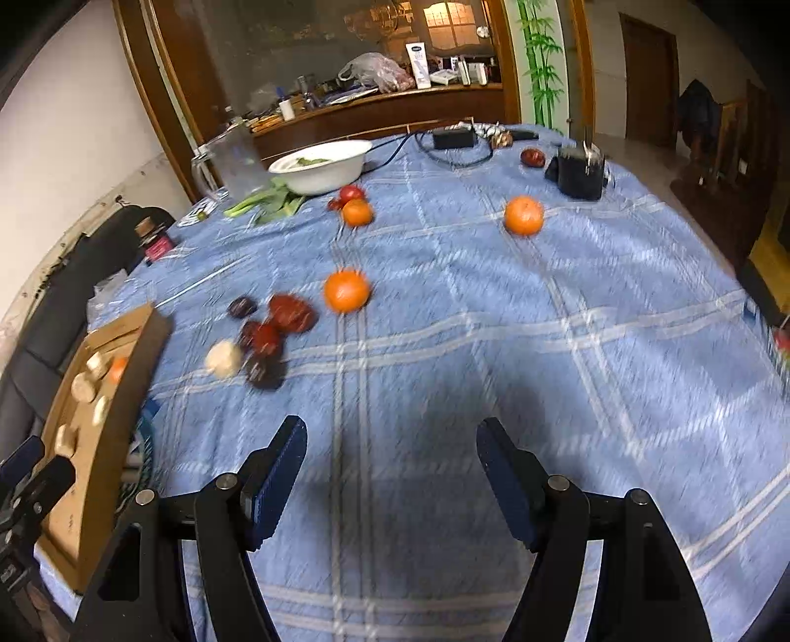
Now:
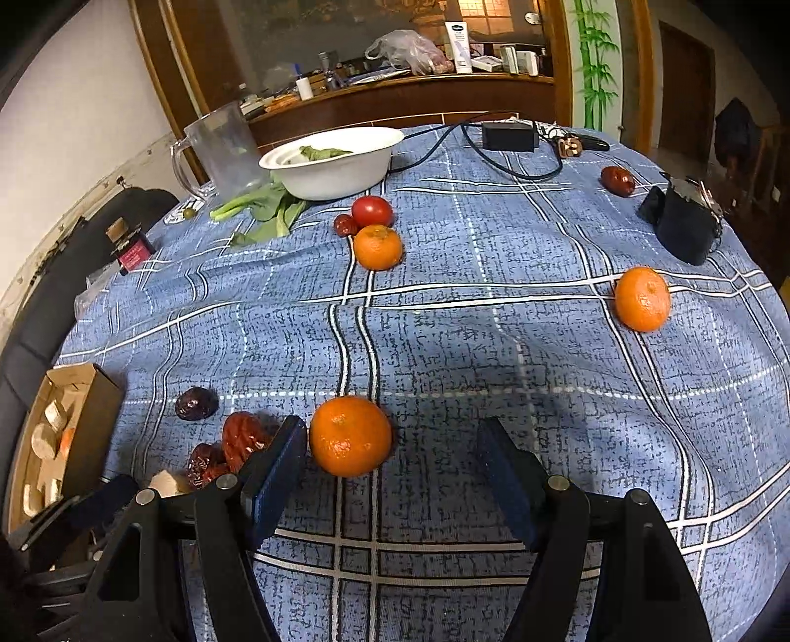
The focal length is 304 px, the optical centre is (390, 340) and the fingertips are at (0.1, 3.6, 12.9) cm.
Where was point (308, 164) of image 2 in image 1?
[305, 168]
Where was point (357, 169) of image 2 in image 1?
[340, 171]
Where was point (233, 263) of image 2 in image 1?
[258, 235]
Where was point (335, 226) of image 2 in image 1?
[328, 206]
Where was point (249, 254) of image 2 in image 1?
[270, 227]
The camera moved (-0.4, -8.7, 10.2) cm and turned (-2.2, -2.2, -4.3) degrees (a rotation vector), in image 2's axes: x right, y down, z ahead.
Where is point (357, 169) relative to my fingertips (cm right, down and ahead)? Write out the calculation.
Same point in image 1: (340, 171)
Lens distortion: too large to triangulate
Depth ≈ 24.4 cm
Right of the camera ≈ -2.9 cm
Down from the camera ≈ -15.6 cm
Offset = (right, down, depth) - fingertips = (-2.9, -15.6, 24.4) - (0.1, 3.6, 12.9) = (-3.0, -19.2, 11.5) cm
Between the fingers? no
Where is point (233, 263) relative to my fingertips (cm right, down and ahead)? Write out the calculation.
Same point in image 1: (258, 235)
Lens distortion: too large to triangulate
Depth ≈ 22.4 cm
Right of the camera ≈ -13.1 cm
Down from the camera ≈ -6.4 cm
Offset = (right, down, depth) - fingertips = (-13.1, -6.4, 22.4) - (0.1, 3.6, 12.9) = (-13.2, -10.0, 9.5) cm
Between the fingers? no
